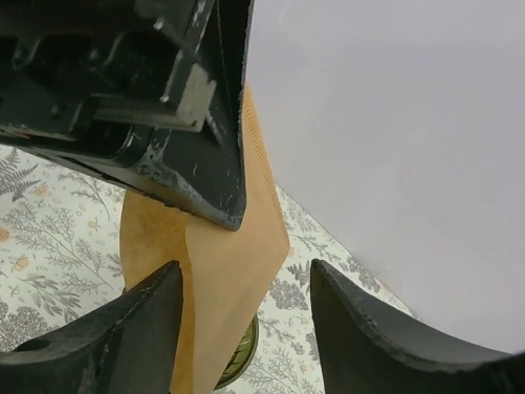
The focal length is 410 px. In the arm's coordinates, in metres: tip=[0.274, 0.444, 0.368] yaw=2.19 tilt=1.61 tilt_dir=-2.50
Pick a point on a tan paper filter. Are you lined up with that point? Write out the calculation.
Tan paper filter: at (228, 266)
Spot straight below the gripper: (220, 299)
Error right in the picture ≈ 0.002 m
Error up in the picture ≈ 0.015 m
Picture right, in the arm's axes = (cos(yaw), sin(yaw)) = (cos(2.19), sin(2.19)) = (-0.580, 0.814)
Picture up, in the arm's axes = (-sin(yaw), cos(yaw)) = (-0.814, -0.580)
Move = error right * picture right + error up * picture up = 0.002 * (-0.580, 0.814) + 0.015 * (-0.814, -0.580) = (-0.013, -0.007) m
Target = tip + move = (0.274, 0.444) + (-0.013, -0.007) = (0.261, 0.437) m
Distance to move = sqrt((-0.013)^2 + (-0.007)^2) = 0.015 m
Lined up (within 0.02 m)? 0.015 < 0.02, so yes
